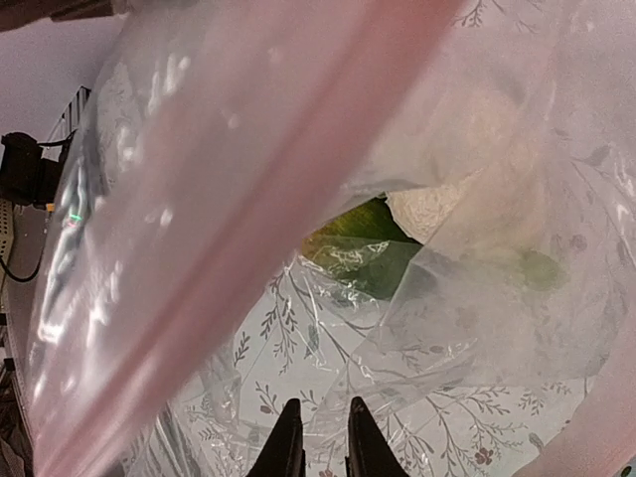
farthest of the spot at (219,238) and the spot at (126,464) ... spot at (126,464)
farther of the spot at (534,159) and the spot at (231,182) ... spot at (231,182)
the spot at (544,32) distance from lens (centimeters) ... 20.0
